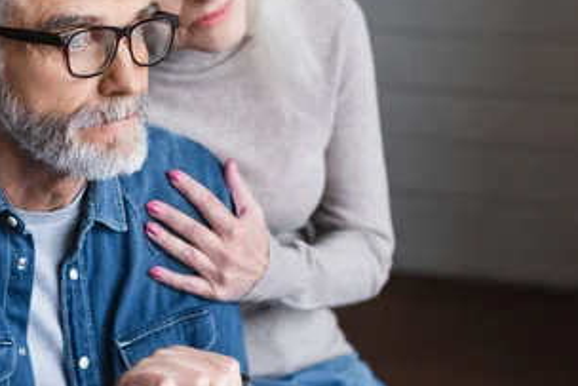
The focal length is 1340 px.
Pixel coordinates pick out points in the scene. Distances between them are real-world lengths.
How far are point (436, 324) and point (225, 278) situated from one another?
1.93 metres

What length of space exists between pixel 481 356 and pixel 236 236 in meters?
1.79

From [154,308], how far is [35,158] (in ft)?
0.74

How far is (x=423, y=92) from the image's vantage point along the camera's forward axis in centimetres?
350

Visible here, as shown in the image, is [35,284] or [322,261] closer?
[35,284]

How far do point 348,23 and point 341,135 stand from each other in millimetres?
150

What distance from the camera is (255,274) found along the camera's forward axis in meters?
1.58

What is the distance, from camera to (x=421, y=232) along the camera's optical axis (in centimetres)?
363

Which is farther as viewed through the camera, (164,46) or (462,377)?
(462,377)

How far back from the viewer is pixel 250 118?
5.76 ft

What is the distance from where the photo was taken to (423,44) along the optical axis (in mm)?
3455

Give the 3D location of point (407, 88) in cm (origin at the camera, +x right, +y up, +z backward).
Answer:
(31, 27, -351)

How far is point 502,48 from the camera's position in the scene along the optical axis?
3397 millimetres

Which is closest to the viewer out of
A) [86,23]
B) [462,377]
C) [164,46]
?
[86,23]

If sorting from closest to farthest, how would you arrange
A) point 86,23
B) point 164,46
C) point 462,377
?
1. point 86,23
2. point 164,46
3. point 462,377

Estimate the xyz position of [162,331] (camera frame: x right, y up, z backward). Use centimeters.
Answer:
(-14, -15, -148)

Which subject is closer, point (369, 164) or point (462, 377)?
point (369, 164)

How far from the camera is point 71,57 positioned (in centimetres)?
132

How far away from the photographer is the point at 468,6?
3.38 metres

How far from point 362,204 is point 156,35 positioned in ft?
1.29

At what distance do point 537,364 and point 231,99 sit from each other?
1.67 meters

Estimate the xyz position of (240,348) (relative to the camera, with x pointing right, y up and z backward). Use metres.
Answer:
(-0.06, -0.18, -1.58)

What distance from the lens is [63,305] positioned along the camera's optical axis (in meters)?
1.42
